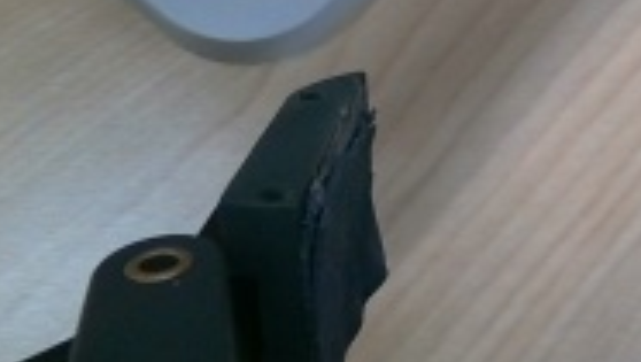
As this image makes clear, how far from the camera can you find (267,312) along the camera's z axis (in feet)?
0.26

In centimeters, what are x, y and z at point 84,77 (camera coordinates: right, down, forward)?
(-4.4, -2.0, 15.3)

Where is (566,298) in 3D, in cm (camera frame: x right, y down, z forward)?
(4.9, 2.4, 14.5)

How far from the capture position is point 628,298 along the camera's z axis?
0.14 m

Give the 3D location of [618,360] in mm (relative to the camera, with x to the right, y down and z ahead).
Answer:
(59, 36, 143)

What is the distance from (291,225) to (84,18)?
3.85 inches

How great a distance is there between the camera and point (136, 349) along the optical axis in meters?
0.07

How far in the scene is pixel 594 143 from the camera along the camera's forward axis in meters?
0.15

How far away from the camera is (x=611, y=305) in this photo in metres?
0.14

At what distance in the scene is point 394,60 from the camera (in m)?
0.15

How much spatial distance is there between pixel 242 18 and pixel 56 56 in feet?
0.12

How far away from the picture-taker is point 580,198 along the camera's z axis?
0.15 meters

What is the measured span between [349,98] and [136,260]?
0.03 metres

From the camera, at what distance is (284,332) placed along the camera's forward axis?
0.08 metres

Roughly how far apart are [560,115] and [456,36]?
1.09 inches

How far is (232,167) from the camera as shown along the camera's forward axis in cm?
15.0

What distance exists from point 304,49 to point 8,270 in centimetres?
6.6
